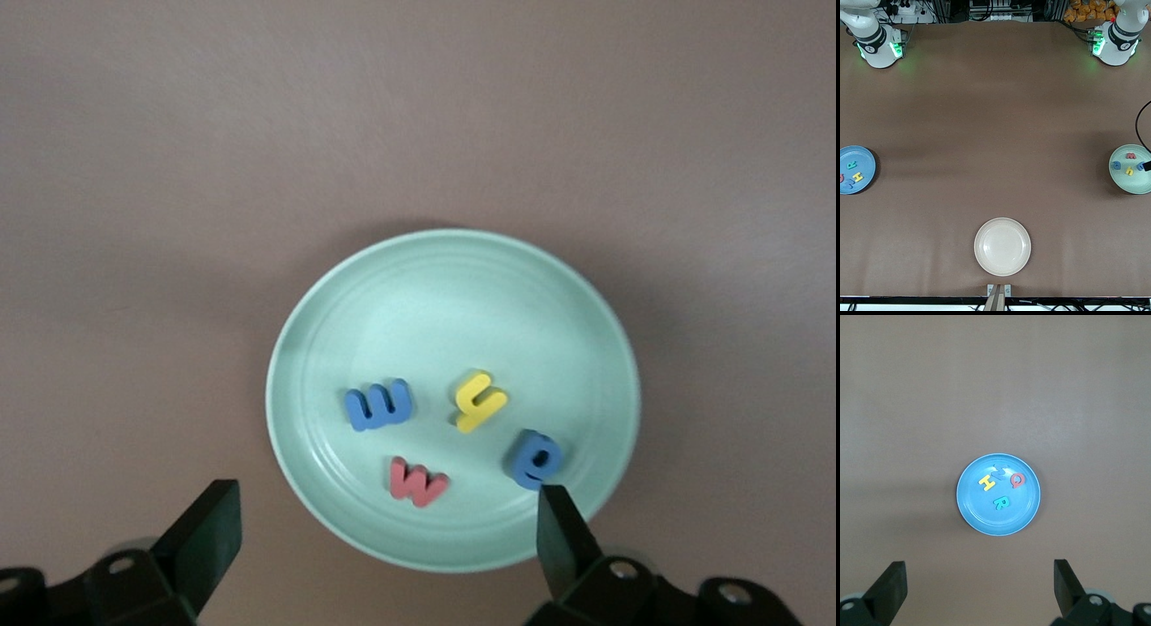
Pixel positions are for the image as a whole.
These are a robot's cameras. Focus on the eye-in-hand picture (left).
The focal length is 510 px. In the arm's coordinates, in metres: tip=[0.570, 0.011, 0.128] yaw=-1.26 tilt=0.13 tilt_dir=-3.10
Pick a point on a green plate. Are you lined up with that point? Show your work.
Green plate: pixel (444, 289)
Spot straight below the gripper: (412, 377)
Gap right in the picture ~ 0.019 m
Gap up in the picture ~ 0.053 m
Picture right, in the arm's axes = (cos(yaw), sin(yaw)) = (cos(-1.26), sin(-1.26)) = (0.306, -0.952)
Picture up, in the arm's axes = (-sin(yaw), cos(yaw)) = (0.952, 0.306)
Move = gap right * picture right + gap up * picture up = 0.019 * (0.306, -0.952) + 0.053 * (0.952, 0.306) = (0.056, -0.002) m
Goal = tip + move = (0.570, 0.011) + (0.056, -0.002) = (0.626, 0.009) m
Distance to move = sqrt(0.056**2 + (-0.002)**2) = 0.056 m
Lined up (within 0.02 m)? 0.056 >= 0.02, so no
